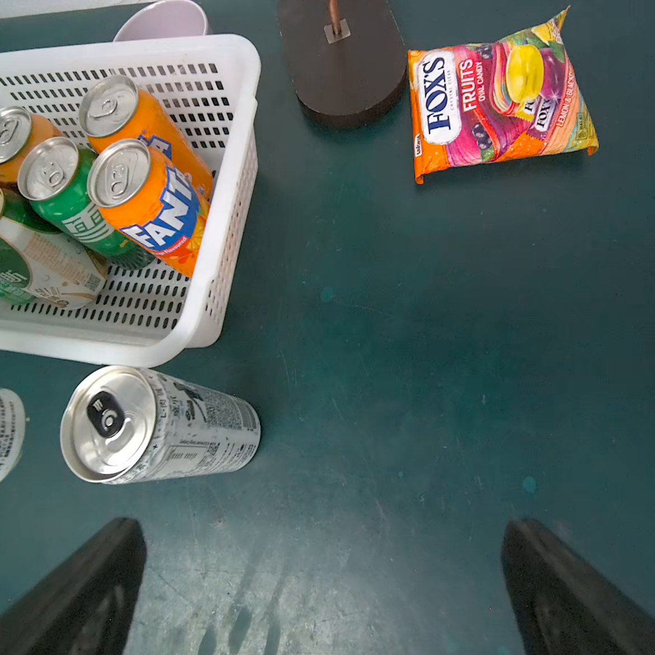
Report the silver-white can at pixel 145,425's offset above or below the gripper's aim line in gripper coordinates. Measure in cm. Down: 3.7 cm
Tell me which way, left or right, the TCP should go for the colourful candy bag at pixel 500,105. Right
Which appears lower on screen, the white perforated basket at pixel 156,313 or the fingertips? The fingertips
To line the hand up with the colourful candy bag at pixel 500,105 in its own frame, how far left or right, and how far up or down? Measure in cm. Right: 16.3 cm, up: 10.4 cm
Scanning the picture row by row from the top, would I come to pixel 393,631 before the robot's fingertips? No
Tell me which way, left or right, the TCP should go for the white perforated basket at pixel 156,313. Left
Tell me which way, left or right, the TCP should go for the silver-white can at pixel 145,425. Left
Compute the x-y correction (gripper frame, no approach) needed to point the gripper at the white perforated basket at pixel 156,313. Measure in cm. Left: 16.1 cm, down: 6.8 cm
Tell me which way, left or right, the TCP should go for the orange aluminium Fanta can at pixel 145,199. Left
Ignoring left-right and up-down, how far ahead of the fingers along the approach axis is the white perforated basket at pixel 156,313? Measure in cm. About 28.0 cm
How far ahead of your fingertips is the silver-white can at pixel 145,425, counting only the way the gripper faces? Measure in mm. About 86 mm
